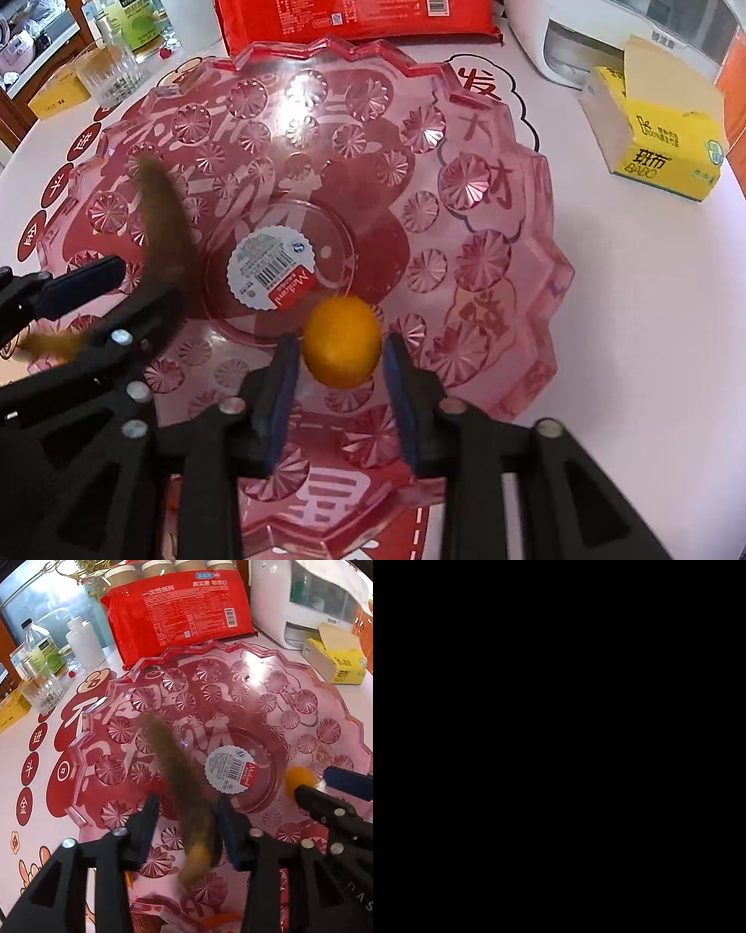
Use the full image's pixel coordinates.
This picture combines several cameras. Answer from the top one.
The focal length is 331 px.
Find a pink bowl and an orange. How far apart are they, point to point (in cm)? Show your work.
Pink bowl: pixel (528, 219), depth ≈ 11.8 cm
Orange: pixel (341, 341), depth ≈ 10.6 cm
Offset in the image plane ≈ 8.7 cm
Depth offset = 11.8 − 10.6 = 1.2 cm
Straight-line distance = √(offset in the image plane² + depth offset²) = √(8.7² + 1.2²) = 8.8 cm
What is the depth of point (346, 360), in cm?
10.5
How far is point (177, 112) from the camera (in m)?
0.20
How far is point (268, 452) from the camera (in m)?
0.07
